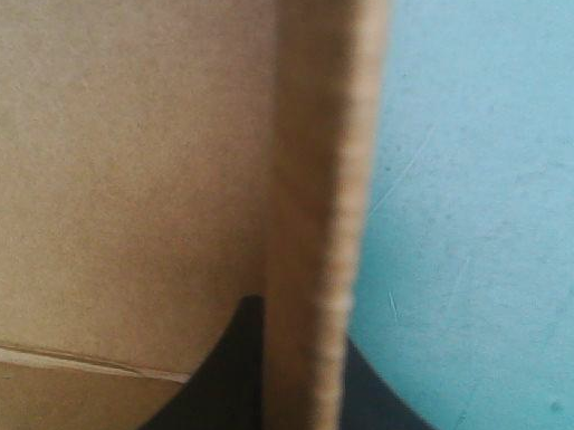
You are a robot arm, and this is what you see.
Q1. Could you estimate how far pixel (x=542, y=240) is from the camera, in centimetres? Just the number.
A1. 22.6

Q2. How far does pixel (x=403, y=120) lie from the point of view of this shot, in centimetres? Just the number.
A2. 22.7

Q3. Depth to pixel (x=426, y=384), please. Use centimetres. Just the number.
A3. 23.4

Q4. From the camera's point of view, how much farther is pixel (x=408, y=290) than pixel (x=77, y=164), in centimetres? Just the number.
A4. 7.5

